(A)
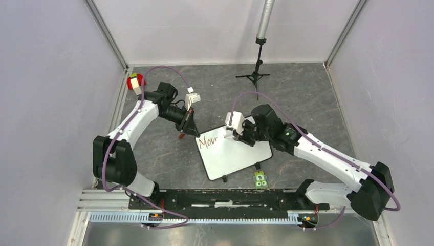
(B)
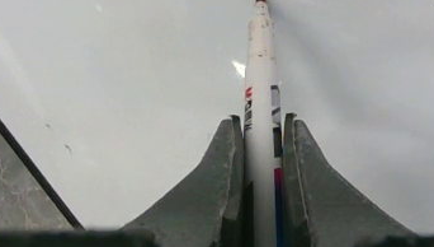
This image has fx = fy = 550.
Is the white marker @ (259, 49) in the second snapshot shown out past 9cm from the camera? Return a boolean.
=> true
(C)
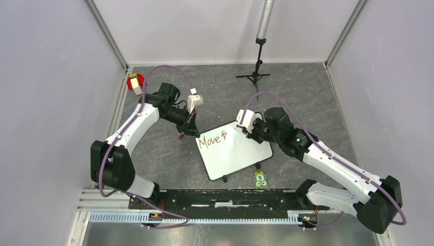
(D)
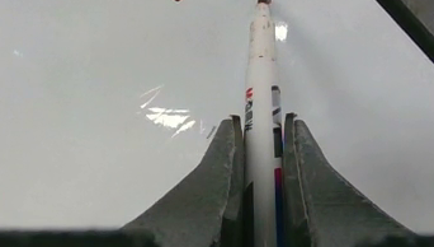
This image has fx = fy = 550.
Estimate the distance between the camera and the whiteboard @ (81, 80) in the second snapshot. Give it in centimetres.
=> 23.8cm
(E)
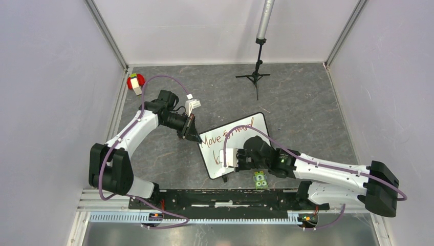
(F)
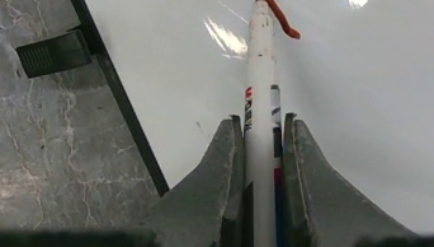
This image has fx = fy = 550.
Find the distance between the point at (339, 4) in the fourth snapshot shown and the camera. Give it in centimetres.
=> 17.1cm
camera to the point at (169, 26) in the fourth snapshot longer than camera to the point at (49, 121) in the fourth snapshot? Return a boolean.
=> false
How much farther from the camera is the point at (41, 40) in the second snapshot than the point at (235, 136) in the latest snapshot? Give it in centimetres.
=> 11.6cm
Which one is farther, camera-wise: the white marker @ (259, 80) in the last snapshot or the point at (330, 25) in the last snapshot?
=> the point at (330, 25) in the last snapshot
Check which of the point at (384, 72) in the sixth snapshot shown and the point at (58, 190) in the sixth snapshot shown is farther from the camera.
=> the point at (58, 190) in the sixth snapshot shown
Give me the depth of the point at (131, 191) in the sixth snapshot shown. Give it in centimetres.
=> 25.0cm
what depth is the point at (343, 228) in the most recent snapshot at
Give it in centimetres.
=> 7.7cm
